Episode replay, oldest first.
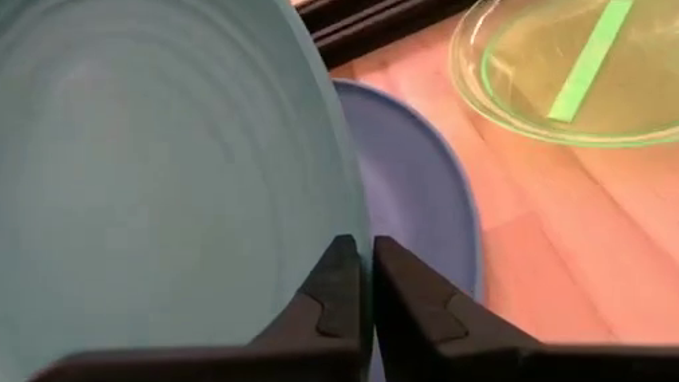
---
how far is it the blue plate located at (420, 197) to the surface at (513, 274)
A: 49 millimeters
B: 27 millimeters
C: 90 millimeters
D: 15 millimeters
A
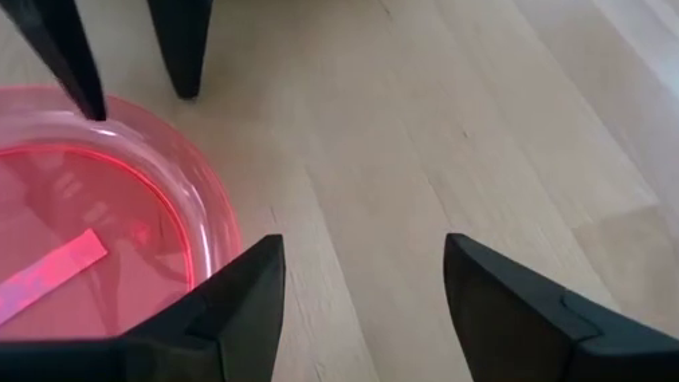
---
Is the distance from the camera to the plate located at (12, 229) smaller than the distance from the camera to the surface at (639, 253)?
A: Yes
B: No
A
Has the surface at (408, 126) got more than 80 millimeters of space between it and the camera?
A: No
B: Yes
B
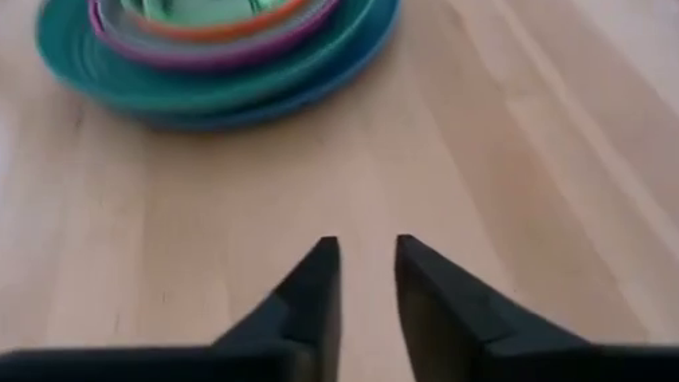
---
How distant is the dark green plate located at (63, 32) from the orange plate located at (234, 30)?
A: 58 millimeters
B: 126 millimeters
B
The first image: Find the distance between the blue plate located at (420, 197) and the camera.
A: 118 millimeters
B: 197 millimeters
B
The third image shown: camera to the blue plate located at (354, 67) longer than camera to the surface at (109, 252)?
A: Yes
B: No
A
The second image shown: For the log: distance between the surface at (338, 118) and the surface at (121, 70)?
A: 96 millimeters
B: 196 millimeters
A
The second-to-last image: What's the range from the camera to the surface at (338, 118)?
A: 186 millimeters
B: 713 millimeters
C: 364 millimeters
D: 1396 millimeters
A
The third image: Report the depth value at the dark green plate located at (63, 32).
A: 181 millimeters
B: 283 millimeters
B
